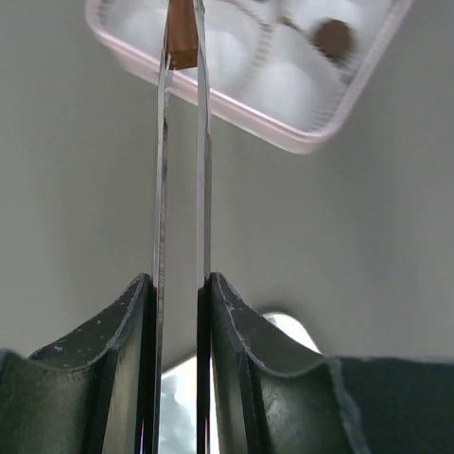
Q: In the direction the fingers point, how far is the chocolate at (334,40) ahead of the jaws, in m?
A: 0.184 metres
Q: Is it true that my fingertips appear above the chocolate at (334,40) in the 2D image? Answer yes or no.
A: no
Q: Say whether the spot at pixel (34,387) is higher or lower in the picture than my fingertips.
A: lower
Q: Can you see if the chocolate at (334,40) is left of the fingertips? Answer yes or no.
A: no
